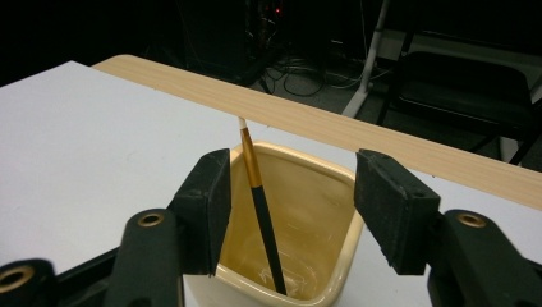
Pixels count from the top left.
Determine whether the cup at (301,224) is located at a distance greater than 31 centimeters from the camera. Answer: No
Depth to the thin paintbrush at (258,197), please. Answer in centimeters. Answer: 16.2 centimeters
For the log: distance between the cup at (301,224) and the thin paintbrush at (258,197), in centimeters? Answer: 5.7 centimeters
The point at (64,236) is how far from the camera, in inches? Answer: 9.6 inches
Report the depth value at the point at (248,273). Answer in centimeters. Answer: 21.8 centimeters
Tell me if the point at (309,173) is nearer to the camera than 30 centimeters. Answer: Yes
